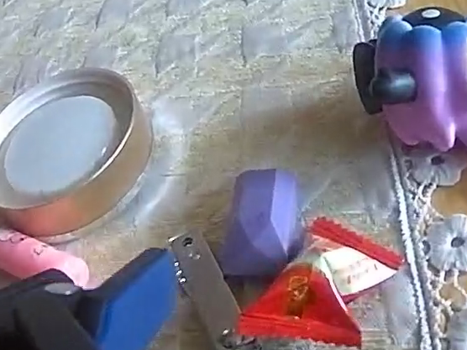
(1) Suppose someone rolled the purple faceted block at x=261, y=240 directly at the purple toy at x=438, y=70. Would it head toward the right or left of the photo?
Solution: Right
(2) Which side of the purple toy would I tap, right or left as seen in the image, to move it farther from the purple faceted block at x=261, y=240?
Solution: Left
